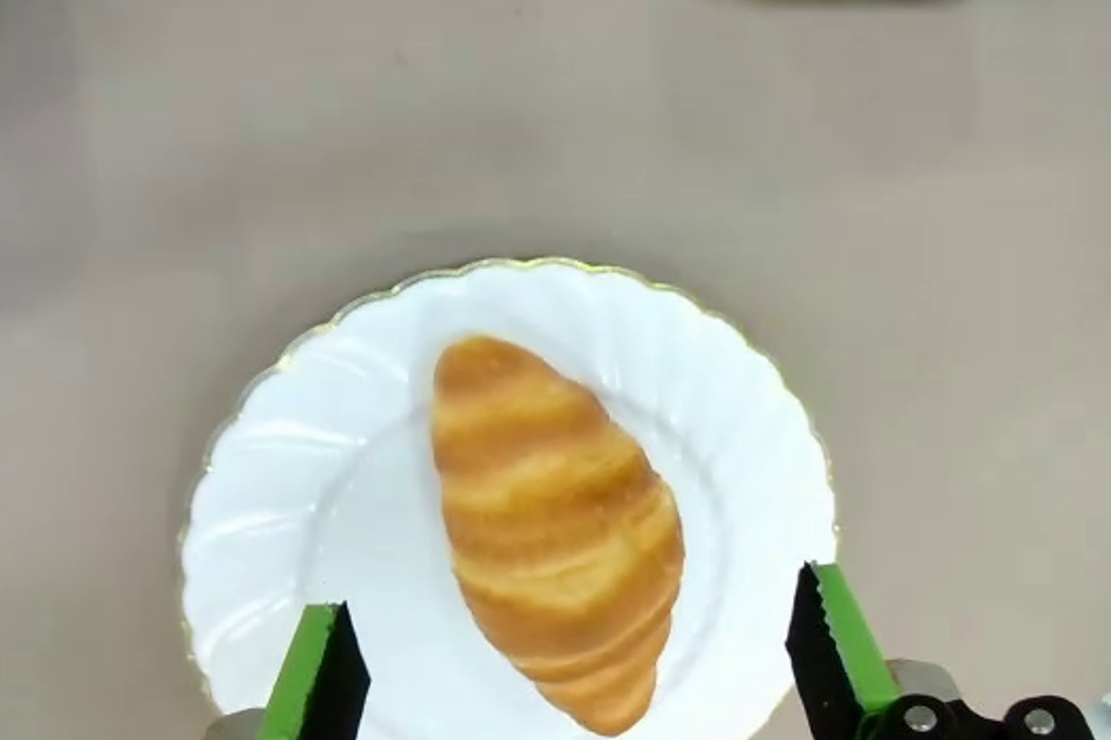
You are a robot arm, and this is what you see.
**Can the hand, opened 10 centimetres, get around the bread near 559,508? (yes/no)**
yes

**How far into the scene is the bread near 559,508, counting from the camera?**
205 millimetres

